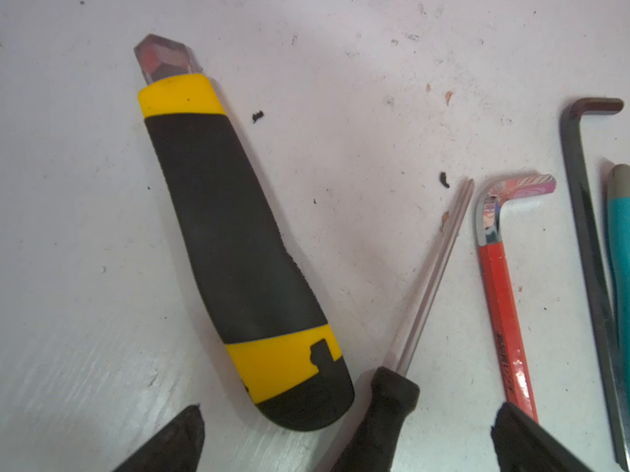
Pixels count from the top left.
A scan reads the image's pixels row by row starting from the bottom. Which does it reach first, the yellow-and-black knife at (241, 254) or the black screwdriver at (377, 431)?
the black screwdriver
If I want to set a napkin beside the black screwdriver at (377, 431) on the side away from the yellow-and-black knife at (241, 254), which side of the black screwdriver at (377, 431) is that in the image, left or right?
right
Which side of the yellow-and-black knife at (241, 254), right or left from the camera's view, is farther from the black screwdriver at (377, 431) for a hand to reach in?
left
